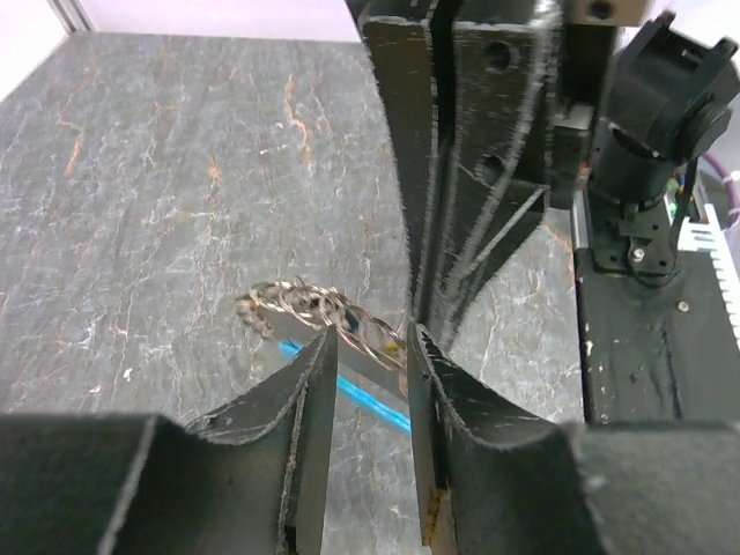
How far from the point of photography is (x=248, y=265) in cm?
41.2

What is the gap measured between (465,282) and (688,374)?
27.0 cm

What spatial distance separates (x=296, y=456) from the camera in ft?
0.250

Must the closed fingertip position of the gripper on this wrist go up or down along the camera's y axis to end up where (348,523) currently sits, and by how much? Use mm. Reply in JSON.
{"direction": "down", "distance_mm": 140}

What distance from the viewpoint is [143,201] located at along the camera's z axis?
0.464 meters

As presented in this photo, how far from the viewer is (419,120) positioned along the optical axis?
0.437 feet

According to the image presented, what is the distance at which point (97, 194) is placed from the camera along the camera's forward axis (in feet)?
1.558

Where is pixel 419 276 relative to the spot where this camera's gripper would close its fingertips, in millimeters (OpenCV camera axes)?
(17, -19, 10)

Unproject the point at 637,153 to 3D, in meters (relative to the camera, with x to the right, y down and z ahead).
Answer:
(0.217, -0.104, 0.373)

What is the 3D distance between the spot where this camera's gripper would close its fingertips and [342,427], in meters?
0.200

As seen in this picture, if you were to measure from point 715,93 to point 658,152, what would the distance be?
0.047 meters

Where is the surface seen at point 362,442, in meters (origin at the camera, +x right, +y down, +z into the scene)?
(-0.010, 0.116, 0.321)

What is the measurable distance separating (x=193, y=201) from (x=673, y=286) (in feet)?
1.476

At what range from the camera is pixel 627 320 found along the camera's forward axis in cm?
36.0

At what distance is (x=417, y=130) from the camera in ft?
0.445

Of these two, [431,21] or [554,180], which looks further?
[554,180]

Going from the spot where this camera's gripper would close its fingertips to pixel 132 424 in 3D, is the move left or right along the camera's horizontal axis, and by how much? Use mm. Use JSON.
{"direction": "left", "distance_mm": 17}

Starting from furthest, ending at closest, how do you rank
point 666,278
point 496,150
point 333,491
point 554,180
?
1. point 666,278
2. point 333,491
3. point 554,180
4. point 496,150

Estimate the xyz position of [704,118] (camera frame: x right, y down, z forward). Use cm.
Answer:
(22.4, -10.9, 30.7)

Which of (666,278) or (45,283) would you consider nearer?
(666,278)

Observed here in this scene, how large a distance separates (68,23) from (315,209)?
583mm

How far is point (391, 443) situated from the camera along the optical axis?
12.56 inches

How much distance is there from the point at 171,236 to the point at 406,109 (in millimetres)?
368

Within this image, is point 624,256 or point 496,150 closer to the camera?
point 496,150

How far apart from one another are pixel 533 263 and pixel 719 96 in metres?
0.173

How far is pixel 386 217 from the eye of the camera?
436 mm

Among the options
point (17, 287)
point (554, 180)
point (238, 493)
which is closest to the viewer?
point (238, 493)
